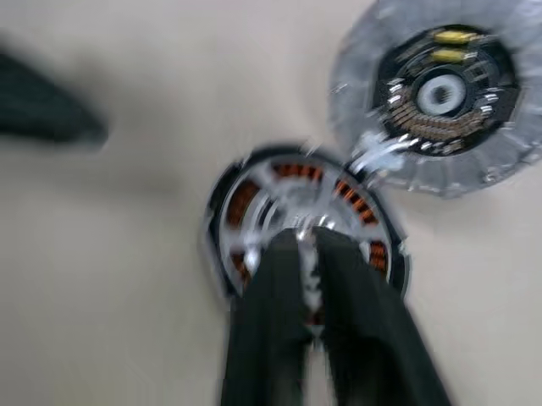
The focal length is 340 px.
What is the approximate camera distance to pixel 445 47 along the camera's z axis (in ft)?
0.447

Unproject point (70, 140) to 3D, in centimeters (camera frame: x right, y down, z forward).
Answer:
(-7.3, -2.4, 12.2)

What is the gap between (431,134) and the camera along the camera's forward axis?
15.3 centimetres

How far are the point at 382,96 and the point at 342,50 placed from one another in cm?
2.7

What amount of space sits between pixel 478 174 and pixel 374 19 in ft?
0.271

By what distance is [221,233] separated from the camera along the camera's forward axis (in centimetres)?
13.5

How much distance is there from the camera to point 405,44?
13.7 centimetres

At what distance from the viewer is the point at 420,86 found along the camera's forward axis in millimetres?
145

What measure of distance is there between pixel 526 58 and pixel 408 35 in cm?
4.5

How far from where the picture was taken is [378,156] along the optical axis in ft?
0.528

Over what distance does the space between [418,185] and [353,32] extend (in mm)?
76

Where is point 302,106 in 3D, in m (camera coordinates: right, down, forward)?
(0.022, -0.062, 0.214)

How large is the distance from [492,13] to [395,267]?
0.355ft

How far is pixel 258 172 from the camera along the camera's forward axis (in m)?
0.150

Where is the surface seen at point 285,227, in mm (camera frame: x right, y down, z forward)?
(8, 10, 145)

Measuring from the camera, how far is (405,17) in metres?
0.132

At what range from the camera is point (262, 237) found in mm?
141

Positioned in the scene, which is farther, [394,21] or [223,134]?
[223,134]
